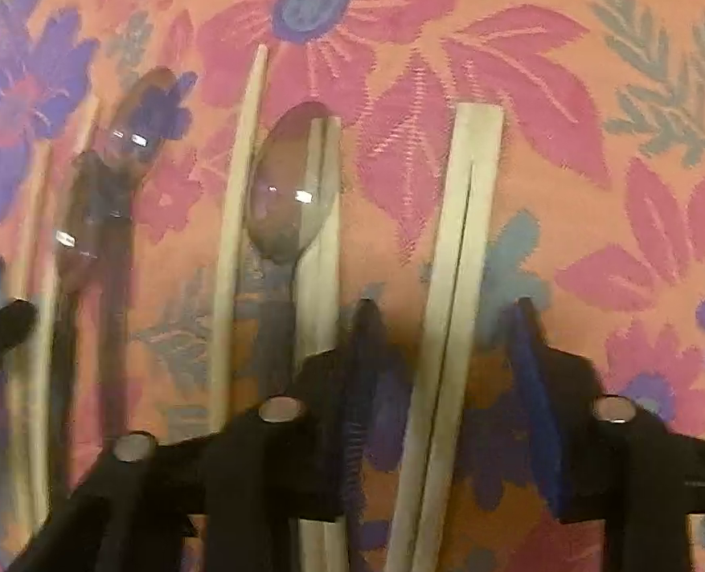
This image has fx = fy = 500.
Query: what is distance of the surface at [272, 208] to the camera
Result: It's 14.8 cm away.
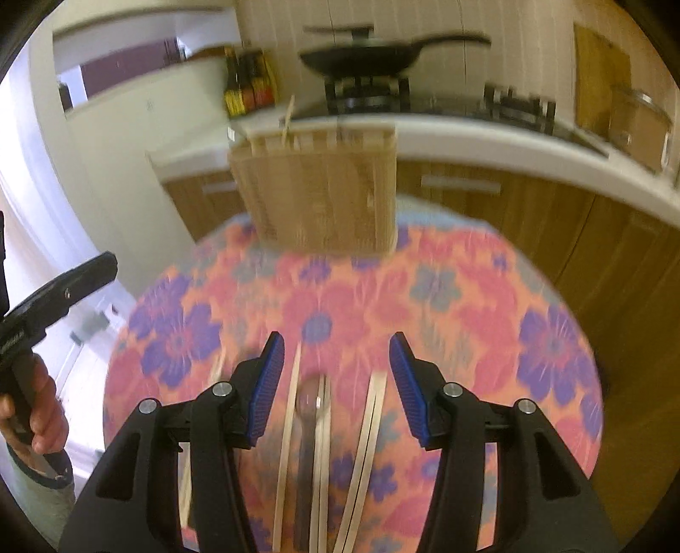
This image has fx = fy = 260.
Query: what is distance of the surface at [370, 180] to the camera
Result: It's 23.4 cm away.
